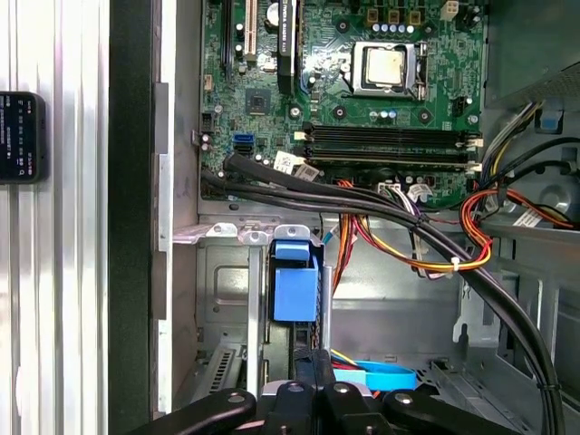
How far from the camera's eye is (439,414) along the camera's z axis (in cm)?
9.4

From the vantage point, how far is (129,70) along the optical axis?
6.04 inches

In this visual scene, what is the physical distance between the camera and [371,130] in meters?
0.31

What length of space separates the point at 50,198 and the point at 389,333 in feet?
1.11

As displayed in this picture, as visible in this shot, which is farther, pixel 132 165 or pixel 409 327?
pixel 409 327

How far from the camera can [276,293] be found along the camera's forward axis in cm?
17.5

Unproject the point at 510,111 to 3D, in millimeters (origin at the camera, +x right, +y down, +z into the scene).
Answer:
(202, -102, 325)

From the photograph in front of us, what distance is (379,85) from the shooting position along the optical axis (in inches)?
12.03

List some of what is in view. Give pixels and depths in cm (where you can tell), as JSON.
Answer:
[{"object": "disk", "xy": [294, 283], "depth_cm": 17.5}, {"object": "flat blue cable", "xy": [381, 372]}]

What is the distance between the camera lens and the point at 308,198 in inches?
9.54

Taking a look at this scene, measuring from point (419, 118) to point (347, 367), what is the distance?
0.22m

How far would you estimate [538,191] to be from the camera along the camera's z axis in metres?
0.33

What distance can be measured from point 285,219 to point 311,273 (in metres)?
0.15

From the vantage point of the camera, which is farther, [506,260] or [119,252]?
[506,260]

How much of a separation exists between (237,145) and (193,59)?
0.251ft

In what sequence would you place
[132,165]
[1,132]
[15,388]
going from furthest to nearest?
[15,388] > [1,132] > [132,165]

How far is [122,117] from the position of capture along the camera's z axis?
154mm

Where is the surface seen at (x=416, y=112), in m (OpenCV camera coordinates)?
(0.111, -0.096, 0.313)
